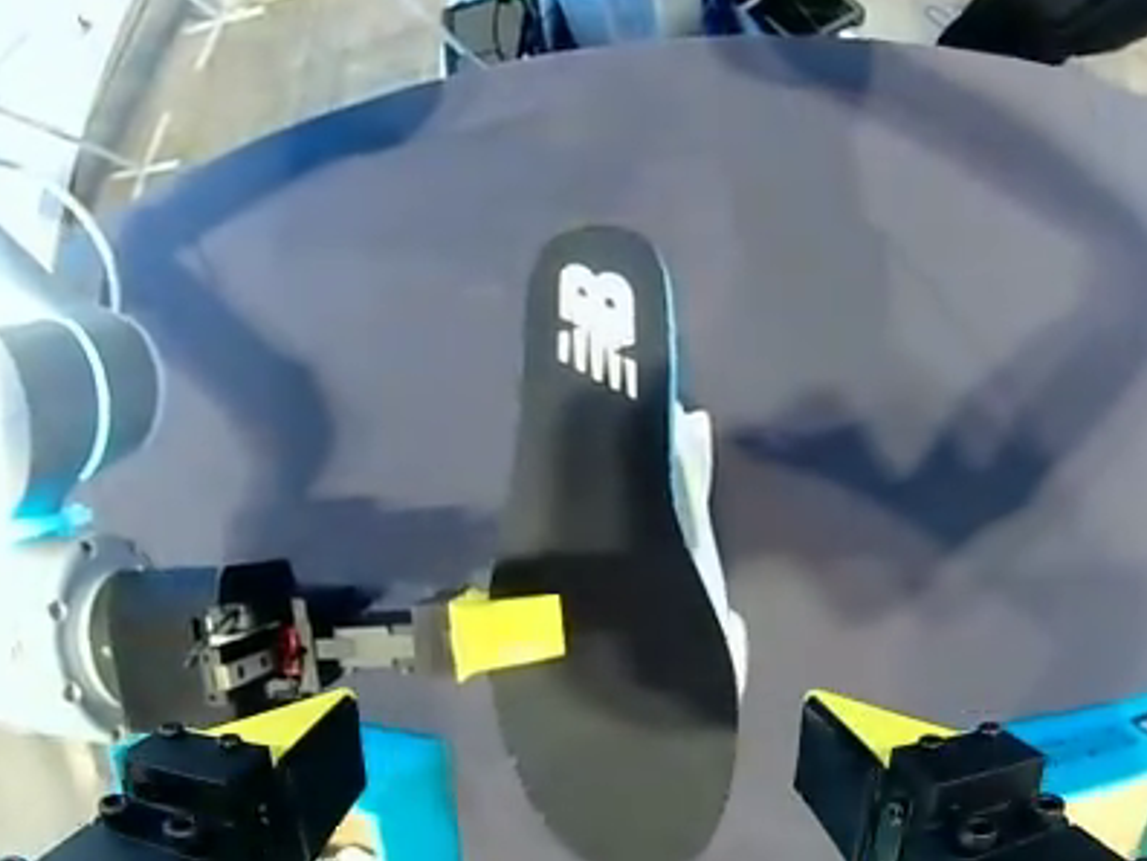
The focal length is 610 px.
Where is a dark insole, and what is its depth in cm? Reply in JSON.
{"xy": [621, 731], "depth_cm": 20.4}
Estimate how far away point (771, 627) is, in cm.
46.8
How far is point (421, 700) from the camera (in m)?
0.53
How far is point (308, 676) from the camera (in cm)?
18.8
